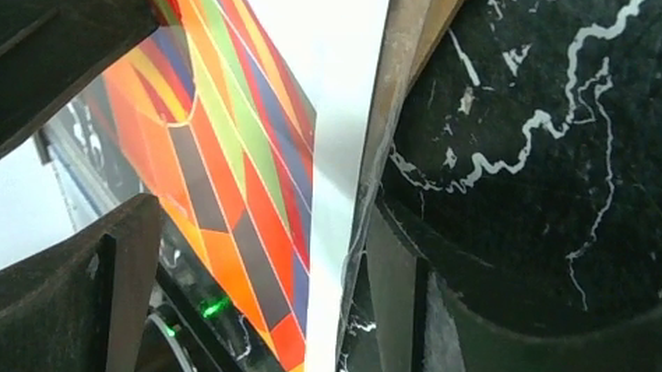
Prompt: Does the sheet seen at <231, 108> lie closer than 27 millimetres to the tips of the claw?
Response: no

